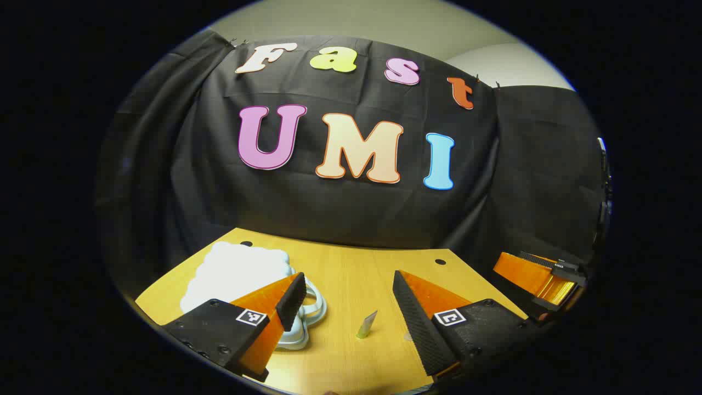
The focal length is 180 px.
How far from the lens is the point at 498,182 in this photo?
2.130 feet

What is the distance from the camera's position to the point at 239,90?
0.55 meters

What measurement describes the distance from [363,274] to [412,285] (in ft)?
1.57

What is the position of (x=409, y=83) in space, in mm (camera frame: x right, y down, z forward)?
(282, -638, 622)

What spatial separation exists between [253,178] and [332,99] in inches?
19.90

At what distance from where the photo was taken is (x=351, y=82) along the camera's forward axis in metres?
0.60

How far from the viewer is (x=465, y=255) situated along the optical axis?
30.14 inches

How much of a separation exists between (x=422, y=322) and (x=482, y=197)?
95.5cm

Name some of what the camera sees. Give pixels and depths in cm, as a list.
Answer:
- wooden table (356,263): 61.3 cm
- white cloud-shaped suitcase (236,269): 27.2 cm
- small green tube (366,325): 23.1 cm

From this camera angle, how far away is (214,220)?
698 millimetres

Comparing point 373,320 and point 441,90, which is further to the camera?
point 441,90

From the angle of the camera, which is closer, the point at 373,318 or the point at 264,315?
the point at 264,315

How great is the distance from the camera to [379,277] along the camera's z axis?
53.4 cm

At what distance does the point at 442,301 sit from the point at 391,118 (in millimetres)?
752

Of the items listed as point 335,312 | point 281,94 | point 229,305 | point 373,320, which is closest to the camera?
point 229,305

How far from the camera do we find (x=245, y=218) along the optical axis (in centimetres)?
71.7

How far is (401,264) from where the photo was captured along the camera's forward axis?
2.088ft

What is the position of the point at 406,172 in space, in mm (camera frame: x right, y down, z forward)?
(235, -136, 703)
